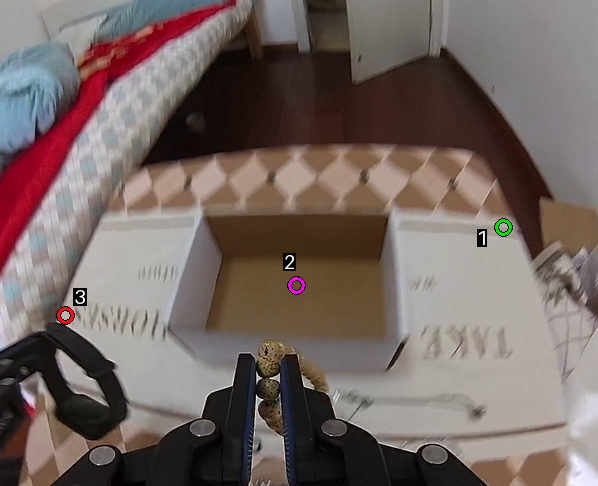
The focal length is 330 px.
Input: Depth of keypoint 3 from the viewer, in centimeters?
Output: 32.3cm
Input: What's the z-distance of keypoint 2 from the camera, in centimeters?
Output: 32.0cm
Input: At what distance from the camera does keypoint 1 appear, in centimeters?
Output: 34.6cm
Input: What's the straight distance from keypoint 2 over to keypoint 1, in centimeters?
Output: 26.7cm
